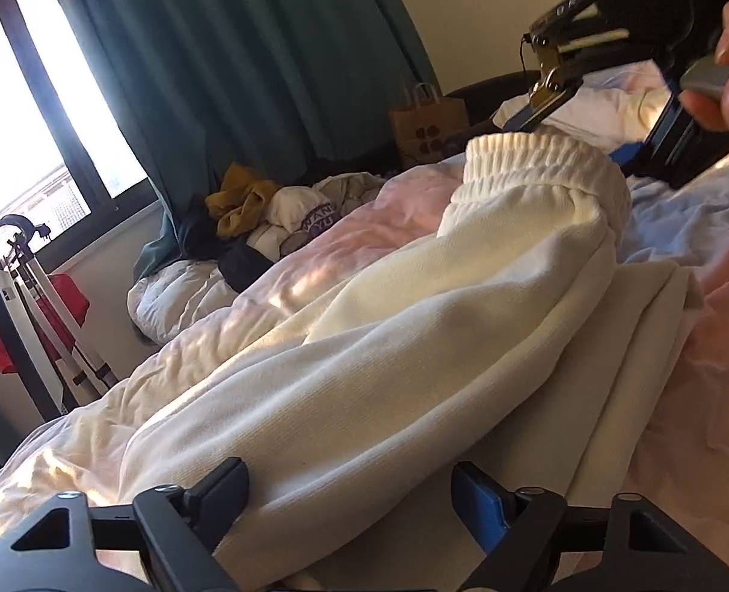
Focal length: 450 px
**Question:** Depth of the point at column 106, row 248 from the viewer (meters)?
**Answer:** 1.434 m.

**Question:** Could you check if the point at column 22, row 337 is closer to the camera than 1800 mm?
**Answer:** yes

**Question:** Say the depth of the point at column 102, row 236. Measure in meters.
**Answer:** The point at column 102, row 236 sits about 1.434 m away.

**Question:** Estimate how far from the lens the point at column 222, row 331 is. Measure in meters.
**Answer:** It's 0.548 m away.

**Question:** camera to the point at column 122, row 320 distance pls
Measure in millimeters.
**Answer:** It's roughly 1425 mm from the lens.

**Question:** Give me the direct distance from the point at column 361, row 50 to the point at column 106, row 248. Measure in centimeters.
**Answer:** Just about 135.8 cm.

